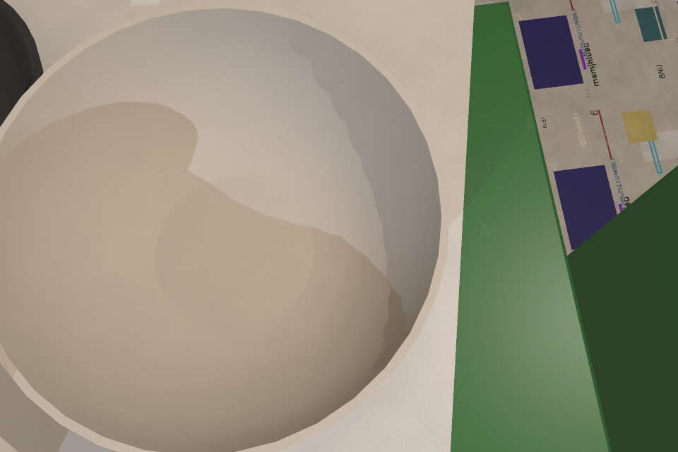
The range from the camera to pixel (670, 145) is 122.8 cm.
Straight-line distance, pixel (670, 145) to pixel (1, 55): 116.2 cm.
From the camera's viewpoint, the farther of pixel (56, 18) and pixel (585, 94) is pixel (585, 94).
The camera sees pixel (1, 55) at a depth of 33.2 cm.
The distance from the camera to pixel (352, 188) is 30.6 cm.
